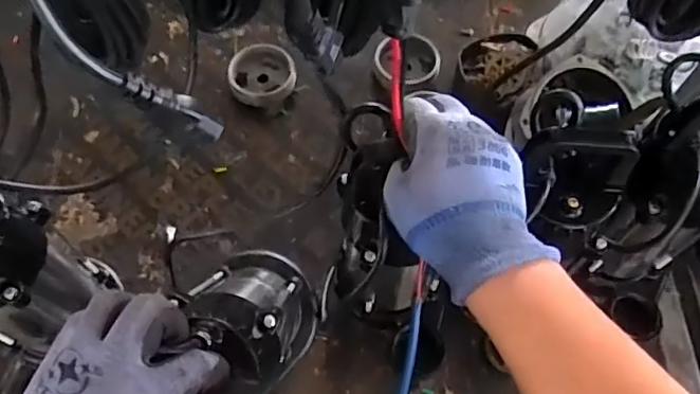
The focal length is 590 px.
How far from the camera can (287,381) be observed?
641 millimetres

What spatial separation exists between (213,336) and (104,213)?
1.310ft

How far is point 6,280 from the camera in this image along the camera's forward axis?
1.520 ft

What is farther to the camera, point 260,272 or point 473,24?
point 473,24

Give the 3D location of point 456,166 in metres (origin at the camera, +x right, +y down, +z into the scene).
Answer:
(0.066, -0.019, 0.371)

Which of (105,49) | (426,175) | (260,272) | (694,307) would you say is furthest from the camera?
(694,307)

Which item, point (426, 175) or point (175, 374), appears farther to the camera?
point (426, 175)

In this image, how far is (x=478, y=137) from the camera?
0.381 meters

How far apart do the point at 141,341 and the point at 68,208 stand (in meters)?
0.459

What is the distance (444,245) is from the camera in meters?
0.368

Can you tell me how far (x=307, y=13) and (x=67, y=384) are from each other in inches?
9.44

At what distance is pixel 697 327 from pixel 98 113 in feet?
2.596

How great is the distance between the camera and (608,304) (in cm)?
62.7

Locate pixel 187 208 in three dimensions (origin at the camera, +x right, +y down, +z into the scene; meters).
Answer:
(-0.204, 0.014, 0.746)

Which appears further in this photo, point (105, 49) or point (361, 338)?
point (361, 338)

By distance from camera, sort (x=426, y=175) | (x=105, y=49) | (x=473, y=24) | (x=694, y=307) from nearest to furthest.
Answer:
(x=426, y=175) < (x=105, y=49) < (x=694, y=307) < (x=473, y=24)

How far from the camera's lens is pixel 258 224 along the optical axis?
728mm

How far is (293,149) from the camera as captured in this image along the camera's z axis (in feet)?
2.591

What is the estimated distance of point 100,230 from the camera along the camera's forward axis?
0.722 m

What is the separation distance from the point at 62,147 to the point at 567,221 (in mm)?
631

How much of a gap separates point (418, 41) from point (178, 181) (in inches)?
15.37

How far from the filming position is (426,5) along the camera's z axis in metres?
0.892

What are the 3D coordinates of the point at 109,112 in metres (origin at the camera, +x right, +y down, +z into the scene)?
(-0.321, -0.112, 0.792)
